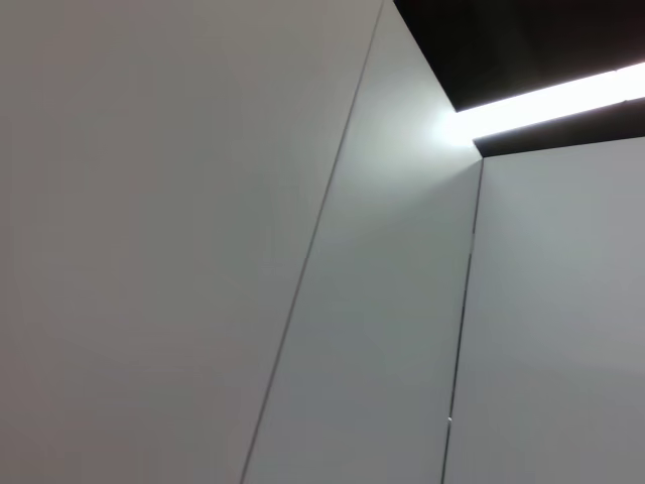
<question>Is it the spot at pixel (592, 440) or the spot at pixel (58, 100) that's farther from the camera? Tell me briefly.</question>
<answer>My answer is the spot at pixel (592, 440).</answer>
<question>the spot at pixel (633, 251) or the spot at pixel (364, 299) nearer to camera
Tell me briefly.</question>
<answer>I'd say the spot at pixel (364, 299).</answer>
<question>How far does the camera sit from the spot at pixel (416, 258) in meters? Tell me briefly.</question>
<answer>About 0.967 m from the camera.</answer>
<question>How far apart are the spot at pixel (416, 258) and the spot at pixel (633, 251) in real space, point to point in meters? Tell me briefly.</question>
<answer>They're about 0.356 m apart.</answer>
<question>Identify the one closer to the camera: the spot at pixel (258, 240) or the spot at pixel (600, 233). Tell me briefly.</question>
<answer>Pretty sure it's the spot at pixel (258, 240).</answer>
